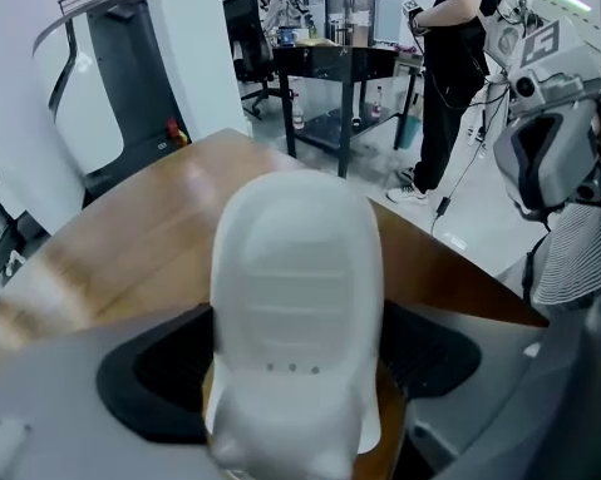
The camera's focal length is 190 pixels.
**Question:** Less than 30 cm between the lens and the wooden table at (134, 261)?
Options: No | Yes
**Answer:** Yes

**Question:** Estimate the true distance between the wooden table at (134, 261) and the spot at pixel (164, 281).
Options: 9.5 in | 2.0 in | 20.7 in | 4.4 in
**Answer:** 2.0 in

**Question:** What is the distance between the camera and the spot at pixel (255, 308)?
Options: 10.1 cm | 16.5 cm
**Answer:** 10.1 cm

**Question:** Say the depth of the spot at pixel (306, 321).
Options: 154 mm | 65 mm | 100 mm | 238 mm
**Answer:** 100 mm

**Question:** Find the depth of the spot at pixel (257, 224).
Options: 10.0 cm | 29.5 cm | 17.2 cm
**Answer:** 10.0 cm

